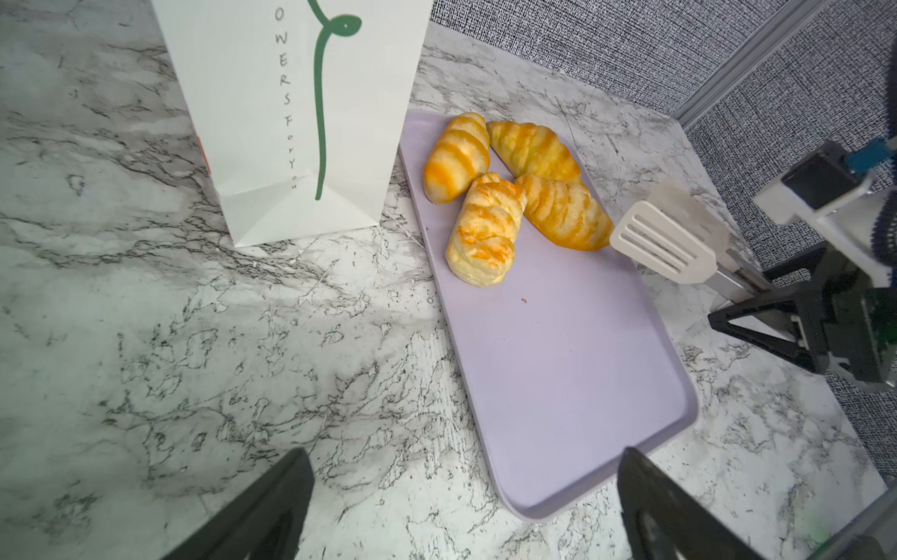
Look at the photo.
In the gripper's forward direction, the gap from the tips to the lilac tray at (582, 363) measures 18.3 centimeters.
In the tool frame, the up-or-down offset from the tool line to the white paper bag at (291, 122) is 8.6 centimeters up.
In this image, the white paper bag at (291, 122) sits on the gripper's left.
